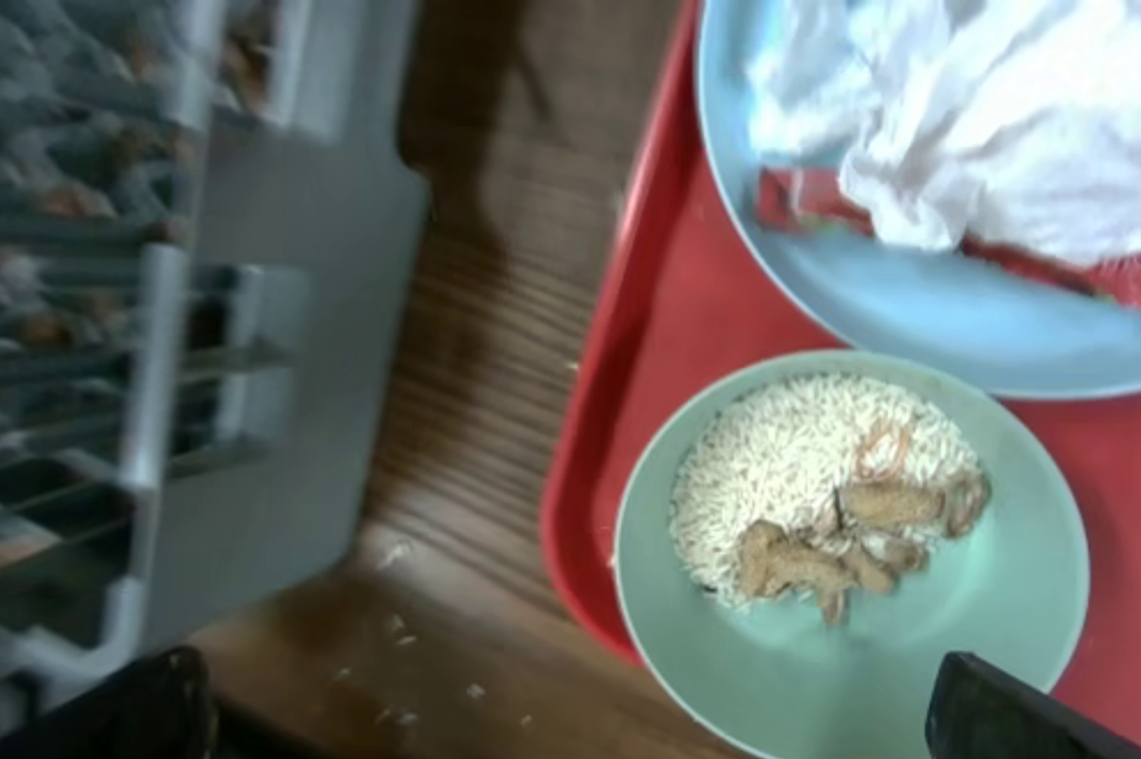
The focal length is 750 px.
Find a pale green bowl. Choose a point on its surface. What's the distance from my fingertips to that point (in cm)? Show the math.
Where the fingertips would meet: at (568, 685), depth ≈ 9.5 cm
Pale green bowl: at (803, 691), depth ≈ 24.1 cm
Forward = object depth − fingertip depth = 24.1 − 9.5 = 14.6 cm
Right of the fingertips ≈ 7.6 cm
Down from the fingertips ≈ 5.6 cm
Straight-line distance = √(forward² + right² + down²) = √(14.6² + 7.6² + 5.6²) = 17.4 cm
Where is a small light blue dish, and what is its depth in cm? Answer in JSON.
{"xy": [1024, 336], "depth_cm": 21.4}
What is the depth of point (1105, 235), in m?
0.193
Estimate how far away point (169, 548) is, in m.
0.204
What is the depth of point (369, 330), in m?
0.260
